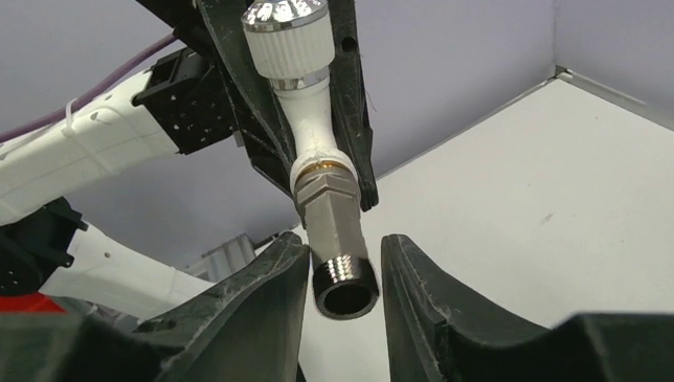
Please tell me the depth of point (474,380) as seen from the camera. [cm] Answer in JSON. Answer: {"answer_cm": 5.2}
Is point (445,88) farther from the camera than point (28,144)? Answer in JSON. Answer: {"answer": true}
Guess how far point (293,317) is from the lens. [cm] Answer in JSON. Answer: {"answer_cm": 13.3}
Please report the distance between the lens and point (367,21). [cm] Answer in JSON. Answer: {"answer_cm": 72.4}
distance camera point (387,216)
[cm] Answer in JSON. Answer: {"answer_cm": 78.9}
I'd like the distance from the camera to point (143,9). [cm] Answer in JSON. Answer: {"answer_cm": 59.5}
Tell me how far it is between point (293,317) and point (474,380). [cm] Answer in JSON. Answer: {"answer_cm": 8.7}
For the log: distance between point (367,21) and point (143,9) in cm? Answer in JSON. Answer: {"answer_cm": 33.2}
